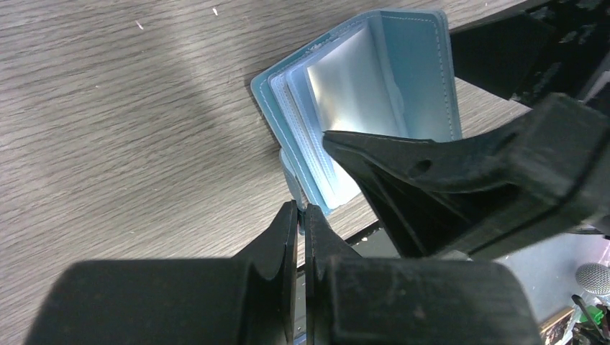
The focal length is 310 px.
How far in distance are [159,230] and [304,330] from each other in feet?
0.477

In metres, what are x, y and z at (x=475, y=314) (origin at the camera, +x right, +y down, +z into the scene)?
(0.017, 0.014, 0.030)

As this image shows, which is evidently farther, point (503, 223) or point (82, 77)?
point (82, 77)

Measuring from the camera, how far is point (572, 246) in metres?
0.485

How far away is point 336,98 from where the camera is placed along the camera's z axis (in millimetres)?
182

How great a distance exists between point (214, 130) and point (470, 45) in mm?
148

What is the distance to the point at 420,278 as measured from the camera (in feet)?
0.107

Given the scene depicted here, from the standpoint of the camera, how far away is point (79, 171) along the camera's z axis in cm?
14.4

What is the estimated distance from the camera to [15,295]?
14.8cm

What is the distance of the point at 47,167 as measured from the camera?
138 mm

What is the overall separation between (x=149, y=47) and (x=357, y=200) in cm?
16.5

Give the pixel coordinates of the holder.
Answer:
(410, 79)

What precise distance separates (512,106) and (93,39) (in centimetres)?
33.0

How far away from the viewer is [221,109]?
0.543 feet

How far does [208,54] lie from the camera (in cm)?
15.4

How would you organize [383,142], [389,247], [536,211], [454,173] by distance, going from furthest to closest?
[389,247], [383,142], [454,173], [536,211]

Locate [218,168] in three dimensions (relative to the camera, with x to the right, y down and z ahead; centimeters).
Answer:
(-4.9, -0.3, 17.6)

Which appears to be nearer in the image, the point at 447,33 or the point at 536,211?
the point at 536,211
